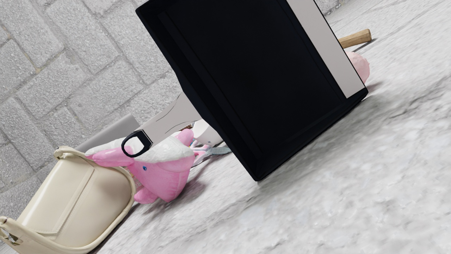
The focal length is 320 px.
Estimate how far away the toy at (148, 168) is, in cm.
58.0
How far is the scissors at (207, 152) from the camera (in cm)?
65.4
